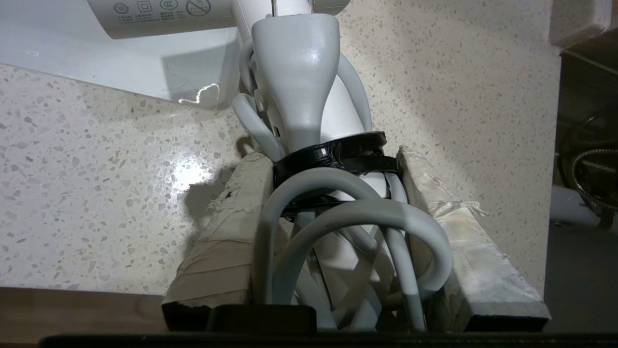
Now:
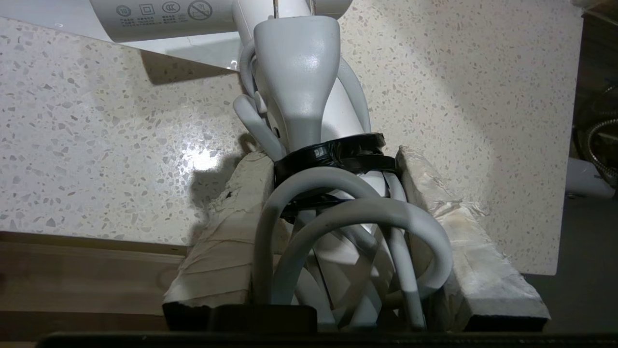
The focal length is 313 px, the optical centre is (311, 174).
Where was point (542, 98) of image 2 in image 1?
[524, 135]
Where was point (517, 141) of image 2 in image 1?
[499, 179]
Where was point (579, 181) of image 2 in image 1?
[564, 209]
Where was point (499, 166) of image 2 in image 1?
[482, 205]
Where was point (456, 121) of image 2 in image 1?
[437, 159]
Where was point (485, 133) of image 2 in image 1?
[467, 171]
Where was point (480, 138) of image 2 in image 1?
[461, 176]
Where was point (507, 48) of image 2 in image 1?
[487, 85]
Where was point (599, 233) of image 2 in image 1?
[587, 260]
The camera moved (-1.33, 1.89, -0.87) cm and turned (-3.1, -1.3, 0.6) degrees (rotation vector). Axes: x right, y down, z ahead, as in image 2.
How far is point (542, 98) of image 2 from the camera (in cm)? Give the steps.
Match in image 1: (524, 135)
Lens distortion: small
Without the rotation = (524, 135) rotated by (3.1, 1.3, -0.6) degrees = (536, 115)
Shift in y = 115 − 98 = 17 px
Pixels from centre = 115 − 174 = -59 px
Depth = (focal length × move down − pixels from centre × move ahead) / shift = (313 × 1.89 − (-59) × (-0.87)) / 17 = (591.57 − 51.33) / 17 = 540.24 / 17 = 31.8 cm
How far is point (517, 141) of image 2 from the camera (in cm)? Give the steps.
Match in image 1: (499, 179)
Lens distortion: small
Without the rotation = (499, 179) rotated by (3.1, 1.3, -0.6) degrees = (509, 160)
Shift in y = 160 − 141 = 19 px
Pixels from centre = 160 − 174 = -14 px
Depth = (focal length × move down − pixels from centre × move ahead) / shift = (313 × 1.89 − (-14) × (-0.87)) / 19 = (591.57 − 12.18) / 19 = 579.39 / 19 = 30.5 cm
